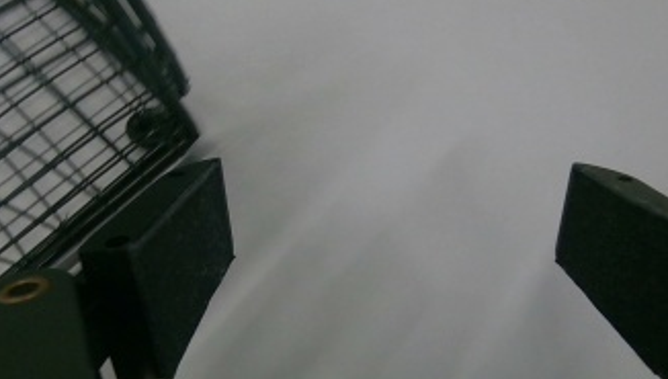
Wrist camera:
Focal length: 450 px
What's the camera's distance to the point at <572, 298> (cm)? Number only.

13.7

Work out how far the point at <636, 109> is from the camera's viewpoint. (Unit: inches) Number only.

6.1

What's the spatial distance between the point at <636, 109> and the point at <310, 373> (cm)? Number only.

14.7

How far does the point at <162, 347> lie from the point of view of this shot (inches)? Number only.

3.1

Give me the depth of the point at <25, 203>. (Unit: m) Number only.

0.153

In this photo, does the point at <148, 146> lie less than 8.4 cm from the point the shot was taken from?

No.

